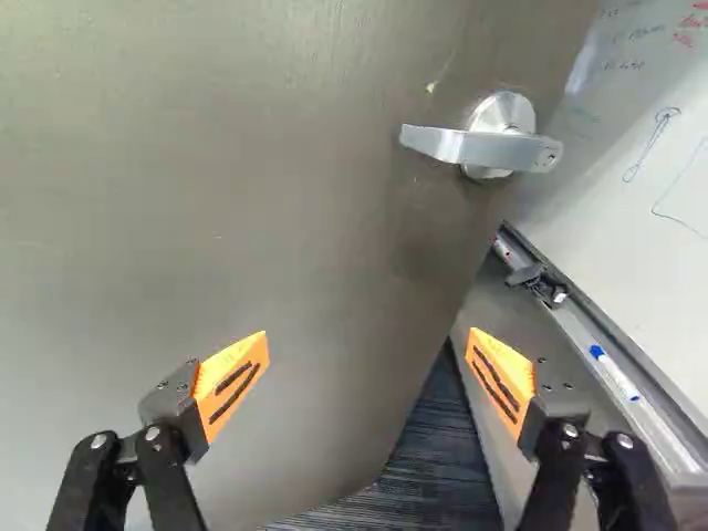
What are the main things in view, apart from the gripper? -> Door, lever handle, whiteboard with drawings, marker with blue cap, dark floor
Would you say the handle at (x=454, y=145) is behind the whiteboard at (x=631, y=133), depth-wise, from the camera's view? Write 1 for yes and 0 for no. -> 0
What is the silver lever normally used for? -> Opening the door
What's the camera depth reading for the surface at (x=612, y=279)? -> Approximately 566mm
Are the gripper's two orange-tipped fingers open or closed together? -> Open, spread apart
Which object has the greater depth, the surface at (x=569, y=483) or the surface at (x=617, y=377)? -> The surface at (x=617, y=377)
